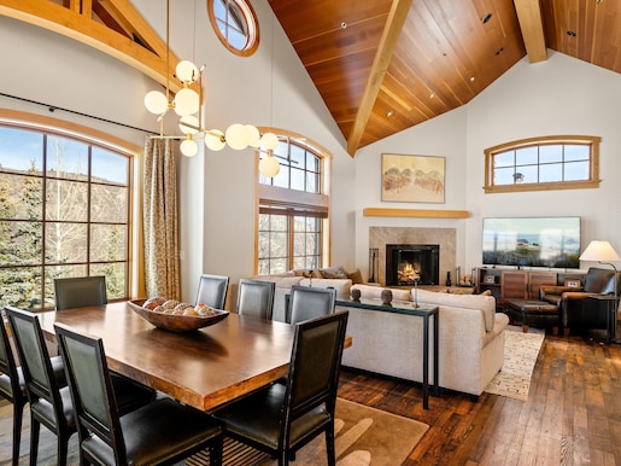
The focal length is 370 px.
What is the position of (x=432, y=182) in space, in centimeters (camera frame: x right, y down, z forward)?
(262, -106, 784)

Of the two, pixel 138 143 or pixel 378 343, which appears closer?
pixel 378 343

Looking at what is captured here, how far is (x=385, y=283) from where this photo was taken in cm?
764

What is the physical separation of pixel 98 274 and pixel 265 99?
321 cm

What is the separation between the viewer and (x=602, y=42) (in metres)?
5.72

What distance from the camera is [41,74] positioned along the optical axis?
3.60 m

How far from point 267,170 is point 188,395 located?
191 centimetres

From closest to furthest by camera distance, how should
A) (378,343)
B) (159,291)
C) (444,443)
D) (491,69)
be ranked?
(444,443) < (378,343) < (159,291) < (491,69)

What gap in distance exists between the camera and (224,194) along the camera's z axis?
4.81m

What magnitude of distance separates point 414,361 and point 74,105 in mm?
4123

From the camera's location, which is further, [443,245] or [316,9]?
[443,245]

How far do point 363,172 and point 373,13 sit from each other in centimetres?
323

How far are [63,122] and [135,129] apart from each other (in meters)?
0.73

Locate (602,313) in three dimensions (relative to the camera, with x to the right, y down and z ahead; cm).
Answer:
(397, 109, 484)

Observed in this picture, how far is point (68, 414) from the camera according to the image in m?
1.99

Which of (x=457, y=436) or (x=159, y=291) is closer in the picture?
(x=457, y=436)

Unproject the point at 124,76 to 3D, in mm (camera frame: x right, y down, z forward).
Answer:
(-2023, -1706, 4212)

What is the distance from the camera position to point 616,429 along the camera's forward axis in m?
2.60

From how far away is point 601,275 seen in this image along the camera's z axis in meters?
5.45

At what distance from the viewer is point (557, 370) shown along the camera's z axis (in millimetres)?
3827

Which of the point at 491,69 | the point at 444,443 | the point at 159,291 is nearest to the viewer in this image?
the point at 444,443

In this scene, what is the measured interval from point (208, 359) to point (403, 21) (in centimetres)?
471

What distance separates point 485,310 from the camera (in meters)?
3.18
